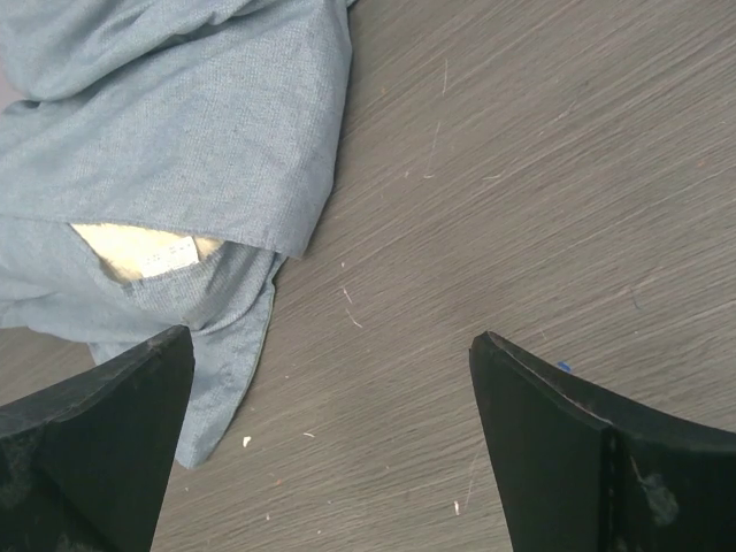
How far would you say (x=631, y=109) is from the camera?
0.32 m

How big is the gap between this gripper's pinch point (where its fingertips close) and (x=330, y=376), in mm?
246

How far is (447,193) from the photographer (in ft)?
1.21

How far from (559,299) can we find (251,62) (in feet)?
0.95

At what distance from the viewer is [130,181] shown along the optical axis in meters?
0.40

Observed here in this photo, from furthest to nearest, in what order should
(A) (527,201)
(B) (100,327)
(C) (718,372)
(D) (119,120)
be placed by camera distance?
(B) (100,327)
(D) (119,120)
(A) (527,201)
(C) (718,372)

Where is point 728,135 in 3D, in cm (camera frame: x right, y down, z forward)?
(20.6, -8.0, 29.4)

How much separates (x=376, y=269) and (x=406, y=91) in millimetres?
146

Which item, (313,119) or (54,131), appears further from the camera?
(54,131)

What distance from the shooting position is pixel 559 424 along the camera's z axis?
0.09 meters

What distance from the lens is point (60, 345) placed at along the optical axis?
1.856ft

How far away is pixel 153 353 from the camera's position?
117 mm

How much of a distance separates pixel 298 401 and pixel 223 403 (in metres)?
0.07

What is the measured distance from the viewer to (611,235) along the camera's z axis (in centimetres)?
31.3

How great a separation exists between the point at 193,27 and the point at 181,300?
227mm

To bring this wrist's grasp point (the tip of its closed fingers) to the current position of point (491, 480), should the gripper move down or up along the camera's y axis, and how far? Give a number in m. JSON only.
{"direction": "down", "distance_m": 0.110}

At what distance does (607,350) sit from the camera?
30.1 cm

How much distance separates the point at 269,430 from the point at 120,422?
0.32 m

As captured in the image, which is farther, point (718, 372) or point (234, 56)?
point (234, 56)

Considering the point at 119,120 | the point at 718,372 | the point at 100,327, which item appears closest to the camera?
the point at 718,372

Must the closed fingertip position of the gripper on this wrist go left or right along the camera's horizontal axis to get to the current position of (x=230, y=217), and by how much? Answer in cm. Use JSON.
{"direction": "left", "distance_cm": 9.3}

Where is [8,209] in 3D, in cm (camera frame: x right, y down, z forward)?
(-34.7, -6.4, 45.8)

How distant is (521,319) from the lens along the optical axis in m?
0.33

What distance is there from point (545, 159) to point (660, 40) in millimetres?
96

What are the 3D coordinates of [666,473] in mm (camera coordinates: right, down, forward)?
(37, 25, 63)

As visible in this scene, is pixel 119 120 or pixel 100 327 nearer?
pixel 119 120

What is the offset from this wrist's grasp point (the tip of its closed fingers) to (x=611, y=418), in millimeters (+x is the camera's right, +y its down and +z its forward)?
(52, 4, -65)
